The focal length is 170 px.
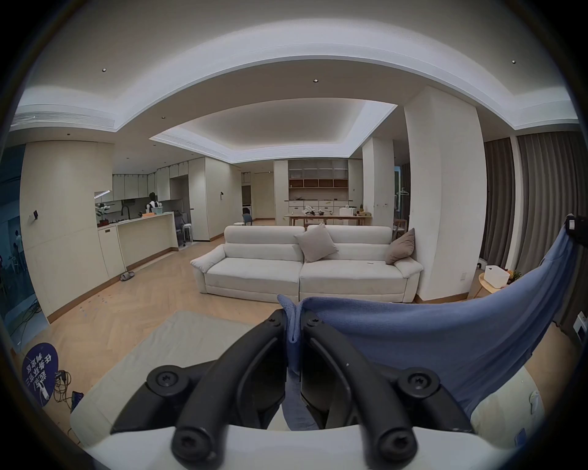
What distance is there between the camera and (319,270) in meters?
1.871

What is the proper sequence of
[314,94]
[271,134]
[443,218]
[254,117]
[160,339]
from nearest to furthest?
[160,339]
[443,218]
[314,94]
[254,117]
[271,134]

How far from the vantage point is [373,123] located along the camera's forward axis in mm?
2451

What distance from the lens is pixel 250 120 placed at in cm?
278.5

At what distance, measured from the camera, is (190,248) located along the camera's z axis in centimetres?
395.2

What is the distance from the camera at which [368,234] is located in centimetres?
216.2

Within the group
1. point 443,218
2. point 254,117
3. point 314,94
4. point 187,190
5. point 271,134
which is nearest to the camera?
point 443,218

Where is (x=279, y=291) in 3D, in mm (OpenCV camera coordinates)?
(-156, 591, 1786)

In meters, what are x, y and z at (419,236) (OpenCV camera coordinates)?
(1.407, 0.007, 1.629)

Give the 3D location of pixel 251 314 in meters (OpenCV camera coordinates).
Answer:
(-0.433, 0.811, 1.633)

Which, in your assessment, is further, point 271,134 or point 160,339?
point 271,134

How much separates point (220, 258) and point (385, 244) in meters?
2.228

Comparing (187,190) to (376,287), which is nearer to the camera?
(376,287)

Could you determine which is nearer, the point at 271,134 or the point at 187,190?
the point at 271,134

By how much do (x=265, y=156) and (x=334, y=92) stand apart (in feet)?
12.920

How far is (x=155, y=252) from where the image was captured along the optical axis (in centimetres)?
310.4

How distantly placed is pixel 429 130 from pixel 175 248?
516.8 cm

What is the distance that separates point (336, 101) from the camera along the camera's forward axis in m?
2.134

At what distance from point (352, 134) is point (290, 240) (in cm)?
310.6

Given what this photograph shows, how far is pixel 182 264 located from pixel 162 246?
3.509 feet

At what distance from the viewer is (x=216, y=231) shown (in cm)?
488.6

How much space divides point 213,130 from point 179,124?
4.158 feet

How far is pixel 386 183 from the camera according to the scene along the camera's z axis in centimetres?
311.7
